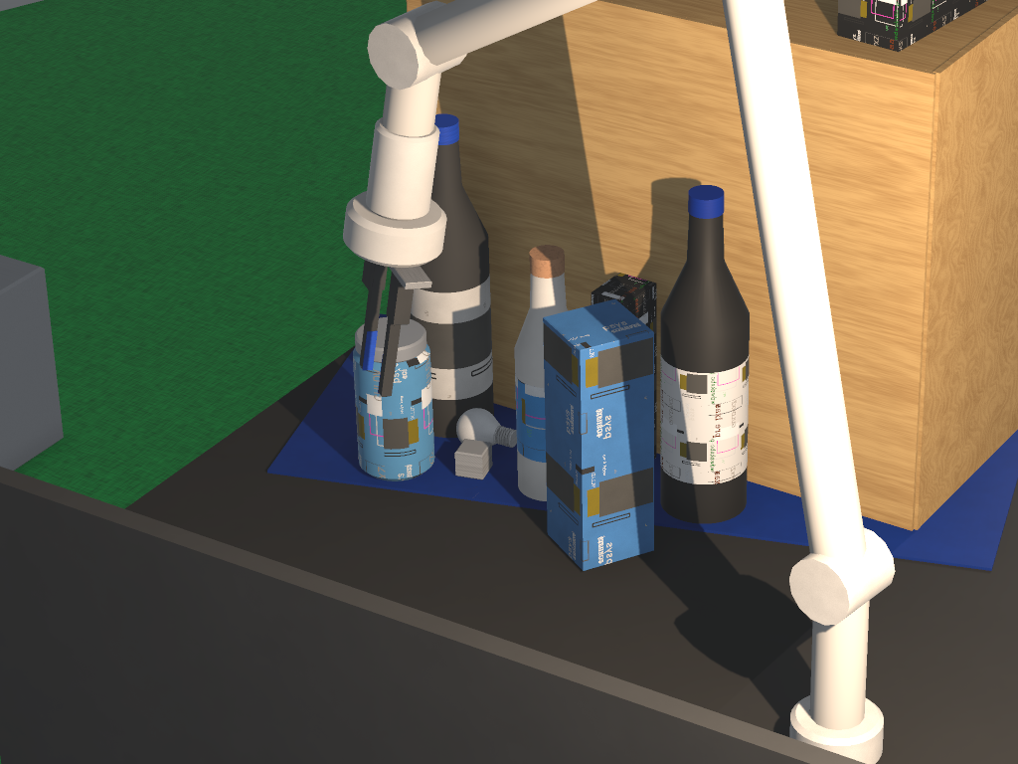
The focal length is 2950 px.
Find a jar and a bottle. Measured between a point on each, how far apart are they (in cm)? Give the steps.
Jar: at (398, 417), depth ≈ 260.5 cm
Bottle: at (704, 376), depth ≈ 249.6 cm
Offset in the image plane ≈ 26.6 cm
Depth offset = 260.5 − 249.6 = 10.9 cm
Total distance = √(offset in the image plane² + depth offset²) = √(26.6² + 10.9²) = 28.7 cm
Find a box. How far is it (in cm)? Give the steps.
Pixel: (599, 433)
Opposite edges: (597, 304), (603, 564)
Size in the image = √((603 − 597)² + (564 − 304)²) = 260 px
Real size ≈ 22.6 cm
Distance = focal length × real size ÷ size in the image = 2950 × 22.6 ÷ 260 = 256.4 cm
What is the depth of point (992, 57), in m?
2.42
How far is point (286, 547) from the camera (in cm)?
255.6
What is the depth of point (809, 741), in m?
2.24
